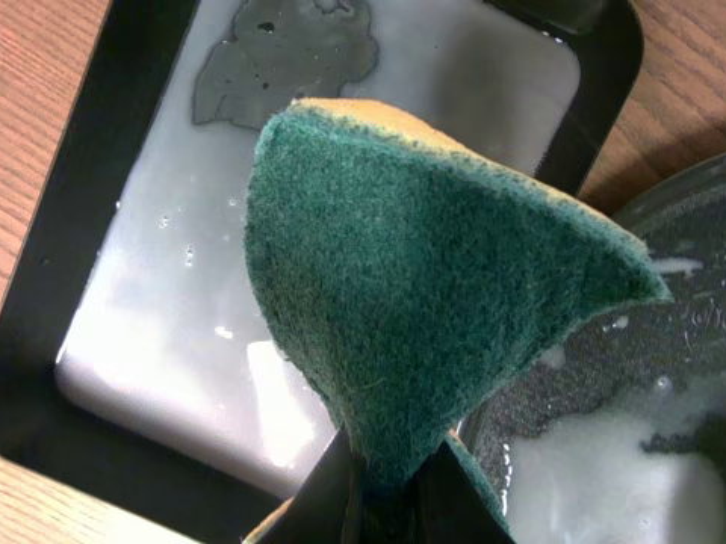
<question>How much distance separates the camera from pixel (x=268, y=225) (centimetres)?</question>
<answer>Approx. 7.9 cm.</answer>
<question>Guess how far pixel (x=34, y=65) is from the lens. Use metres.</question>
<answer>Approx. 0.229 m.</answer>
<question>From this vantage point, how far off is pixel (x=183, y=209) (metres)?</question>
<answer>Approx. 0.230 m.</answer>
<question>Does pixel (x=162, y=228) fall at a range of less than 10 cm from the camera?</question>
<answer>Nope.</answer>
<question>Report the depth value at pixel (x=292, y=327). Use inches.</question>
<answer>Approx. 3.2 in.</answer>
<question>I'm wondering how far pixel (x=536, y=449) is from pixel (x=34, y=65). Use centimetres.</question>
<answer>Approx. 29.7 cm.</answer>
